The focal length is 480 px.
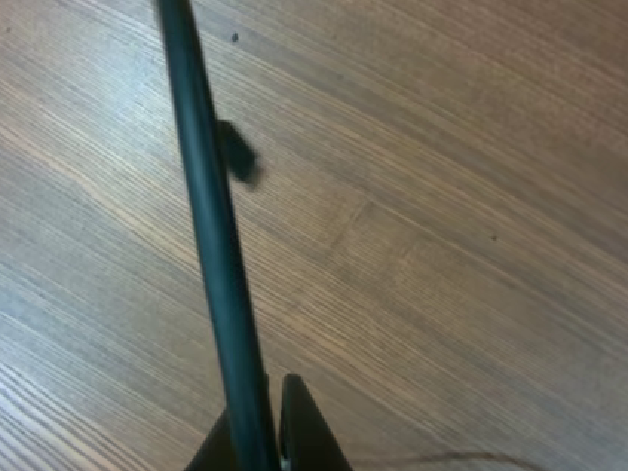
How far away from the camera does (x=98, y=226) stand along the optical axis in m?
0.305

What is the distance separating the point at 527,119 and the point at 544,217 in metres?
0.061

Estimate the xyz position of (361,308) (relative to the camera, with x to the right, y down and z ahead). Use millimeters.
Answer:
(29, 45, 306)

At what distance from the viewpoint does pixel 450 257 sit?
1.001 feet

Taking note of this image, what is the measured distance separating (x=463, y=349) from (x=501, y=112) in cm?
14.8

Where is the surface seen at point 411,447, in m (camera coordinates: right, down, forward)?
(0.061, 0.133, 0.308)

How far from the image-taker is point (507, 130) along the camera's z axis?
0.303 metres

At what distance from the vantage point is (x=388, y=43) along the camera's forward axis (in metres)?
0.302

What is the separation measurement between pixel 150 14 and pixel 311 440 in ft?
1.017

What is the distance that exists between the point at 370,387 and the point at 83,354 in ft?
0.614

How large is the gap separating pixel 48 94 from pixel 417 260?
263 mm

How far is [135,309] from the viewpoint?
30.6 cm

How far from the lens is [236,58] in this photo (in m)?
0.303

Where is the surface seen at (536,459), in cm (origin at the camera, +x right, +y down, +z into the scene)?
(13.7, 13.8, 30.8)

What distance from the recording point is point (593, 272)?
1.001 ft

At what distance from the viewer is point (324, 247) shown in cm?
30.5

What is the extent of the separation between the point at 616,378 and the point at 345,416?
16.7 centimetres

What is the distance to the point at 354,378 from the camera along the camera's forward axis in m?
0.307
